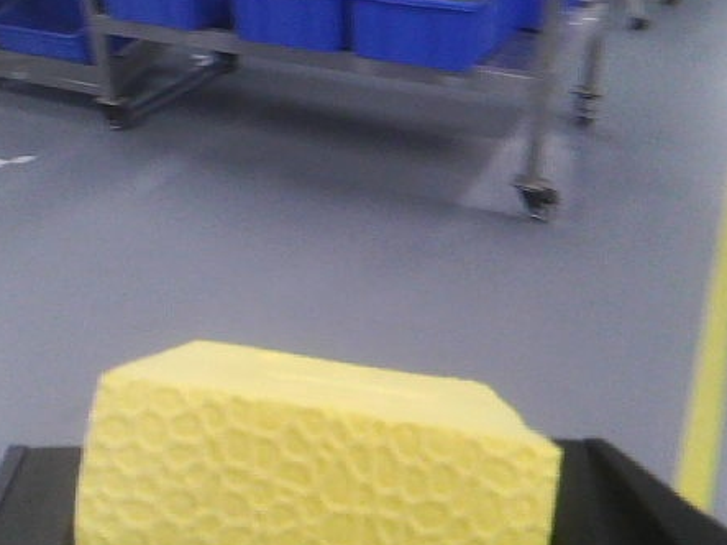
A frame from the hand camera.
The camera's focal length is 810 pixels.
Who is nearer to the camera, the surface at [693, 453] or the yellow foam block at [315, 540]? The yellow foam block at [315, 540]
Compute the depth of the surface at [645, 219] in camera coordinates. Approximately 215 centimetres
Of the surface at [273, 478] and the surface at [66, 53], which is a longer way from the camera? The surface at [66, 53]
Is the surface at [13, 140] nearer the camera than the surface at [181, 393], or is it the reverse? The surface at [181, 393]
